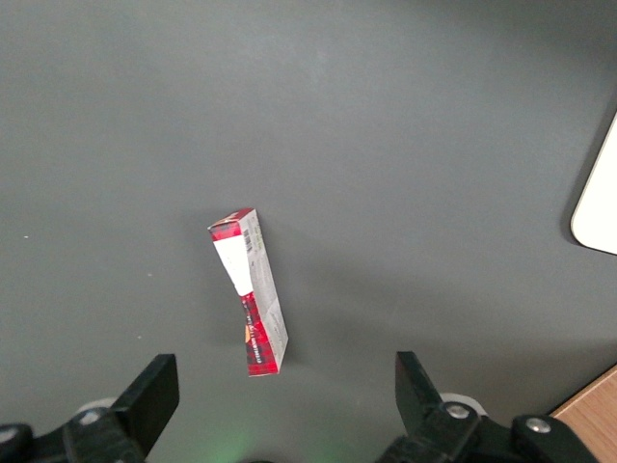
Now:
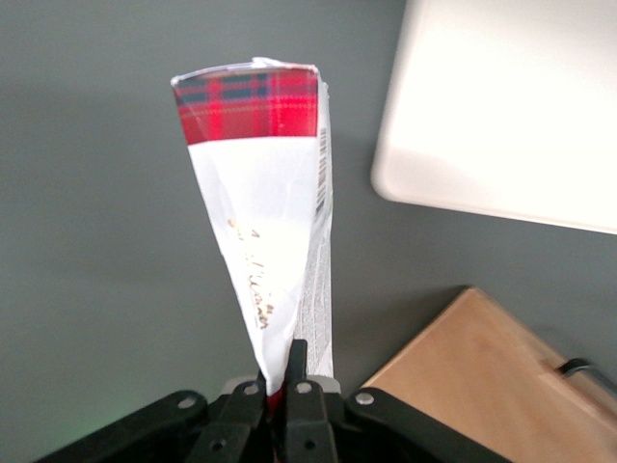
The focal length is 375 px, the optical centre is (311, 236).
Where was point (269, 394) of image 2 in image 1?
on the gripper
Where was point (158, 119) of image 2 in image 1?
[378, 157]
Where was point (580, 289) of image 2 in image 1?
out of view
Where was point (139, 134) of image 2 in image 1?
[358, 168]
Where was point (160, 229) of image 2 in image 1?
[351, 254]
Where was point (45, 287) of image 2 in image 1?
[225, 299]
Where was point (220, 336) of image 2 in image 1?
[378, 368]
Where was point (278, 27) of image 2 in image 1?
[500, 94]
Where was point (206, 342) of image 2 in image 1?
[362, 374]
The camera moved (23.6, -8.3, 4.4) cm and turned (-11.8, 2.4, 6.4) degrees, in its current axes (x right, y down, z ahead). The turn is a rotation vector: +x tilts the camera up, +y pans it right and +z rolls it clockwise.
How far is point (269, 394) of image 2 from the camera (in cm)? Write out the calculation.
Same point in image 1: it moves with the camera, so can't triangulate
Estimated depth ≈ 11.6 cm
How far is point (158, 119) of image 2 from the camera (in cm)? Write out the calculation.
Same point in image 1: (378, 157)
Lens distortion: small
Without the rotation = (378, 157) rotated by (11.8, -2.4, -6.4) degrees = (352, 66)
Shift in x = 352 - 158 = 194 px
Pixels from centre = 352 - 311 = 41 px
Depth = (focal length * move right - pixels from centre * move ahead) / shift = (375 * 23.6 - 41 * 4.4) / 194 = (8850 - 180.4) / 194 = 8669.6 / 194 = 44.7 cm
